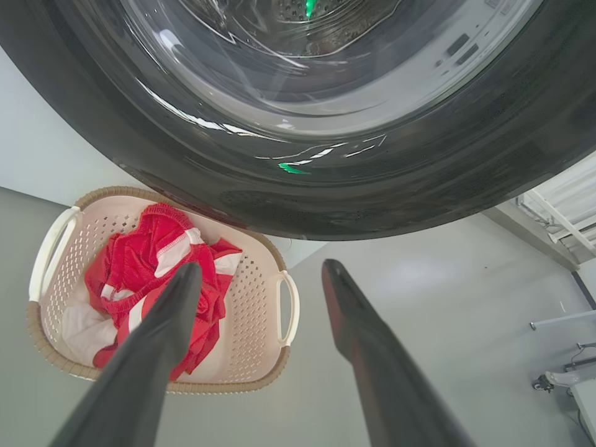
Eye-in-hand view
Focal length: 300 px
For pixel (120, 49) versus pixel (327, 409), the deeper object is pixel (327, 409).
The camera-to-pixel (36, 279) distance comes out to 25.7 centimetres.
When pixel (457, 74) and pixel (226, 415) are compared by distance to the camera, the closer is pixel (457, 74).
